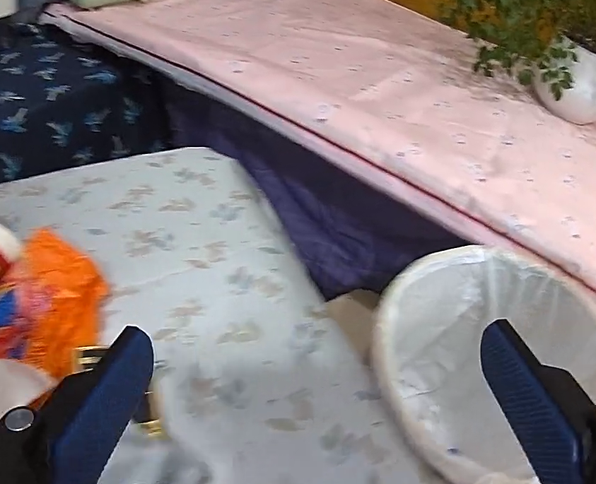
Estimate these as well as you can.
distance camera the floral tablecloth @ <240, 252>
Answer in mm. 380
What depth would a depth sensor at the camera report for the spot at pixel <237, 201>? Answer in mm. 429
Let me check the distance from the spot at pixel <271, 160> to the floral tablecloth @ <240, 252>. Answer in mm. 406
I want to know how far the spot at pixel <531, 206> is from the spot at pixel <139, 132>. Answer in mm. 696
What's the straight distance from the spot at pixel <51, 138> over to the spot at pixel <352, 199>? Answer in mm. 512
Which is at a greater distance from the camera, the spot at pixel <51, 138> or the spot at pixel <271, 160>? spot at pixel <271, 160>
